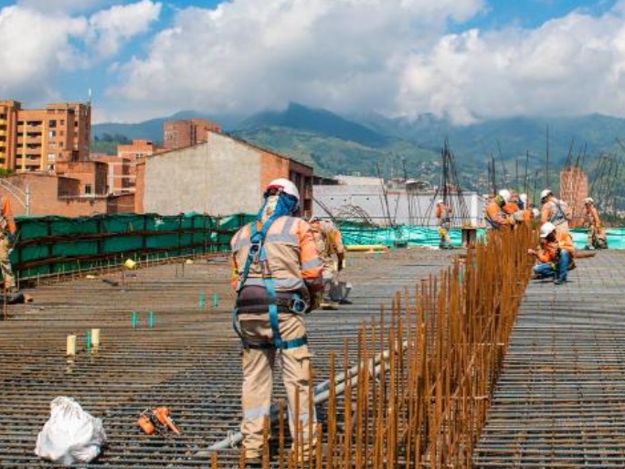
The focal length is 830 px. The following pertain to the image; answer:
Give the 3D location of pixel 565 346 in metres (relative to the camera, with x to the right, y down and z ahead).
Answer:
(2.26, 1.00, 7.44)

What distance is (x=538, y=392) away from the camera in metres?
5.76

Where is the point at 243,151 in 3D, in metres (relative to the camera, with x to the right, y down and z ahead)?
(-3.69, -4.44, 44.09)

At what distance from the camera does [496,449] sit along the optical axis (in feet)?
14.8

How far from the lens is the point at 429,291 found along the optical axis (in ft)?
16.9

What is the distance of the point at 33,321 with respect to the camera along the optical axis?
369 inches

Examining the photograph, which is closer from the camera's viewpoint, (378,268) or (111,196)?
(378,268)

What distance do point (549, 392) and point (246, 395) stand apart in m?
2.39

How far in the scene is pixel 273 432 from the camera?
4723mm

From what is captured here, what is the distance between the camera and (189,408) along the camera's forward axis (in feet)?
17.9

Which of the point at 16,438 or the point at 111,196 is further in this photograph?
the point at 111,196

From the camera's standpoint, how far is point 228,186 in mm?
44044

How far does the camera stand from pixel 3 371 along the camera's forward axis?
258 inches

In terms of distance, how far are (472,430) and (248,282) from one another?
1.44m

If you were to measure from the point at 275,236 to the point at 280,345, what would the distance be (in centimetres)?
57

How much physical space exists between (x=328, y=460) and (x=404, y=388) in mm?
1741

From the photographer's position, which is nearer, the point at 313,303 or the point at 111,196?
the point at 313,303

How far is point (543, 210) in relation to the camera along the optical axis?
13581 millimetres

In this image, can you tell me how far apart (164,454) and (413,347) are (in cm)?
146

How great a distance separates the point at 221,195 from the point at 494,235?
3673 centimetres

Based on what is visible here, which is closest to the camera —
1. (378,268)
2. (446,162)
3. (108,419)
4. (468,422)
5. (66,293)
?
(468,422)

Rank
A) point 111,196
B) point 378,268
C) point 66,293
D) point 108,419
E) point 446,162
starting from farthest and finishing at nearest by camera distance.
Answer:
point 111,196, point 446,162, point 378,268, point 66,293, point 108,419

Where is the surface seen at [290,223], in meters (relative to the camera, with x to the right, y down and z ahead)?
(-0.12, -0.06, 4.43)
